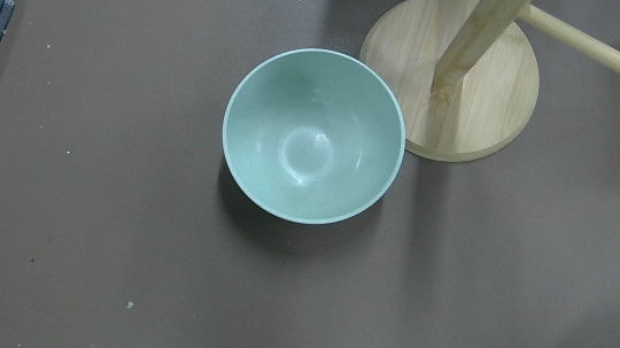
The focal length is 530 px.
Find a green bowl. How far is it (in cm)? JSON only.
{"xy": [314, 123], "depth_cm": 44.1}
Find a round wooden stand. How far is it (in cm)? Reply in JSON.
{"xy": [466, 126], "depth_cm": 43.7}
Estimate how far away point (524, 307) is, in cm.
41.0
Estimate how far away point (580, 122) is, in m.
0.446
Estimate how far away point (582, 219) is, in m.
0.425
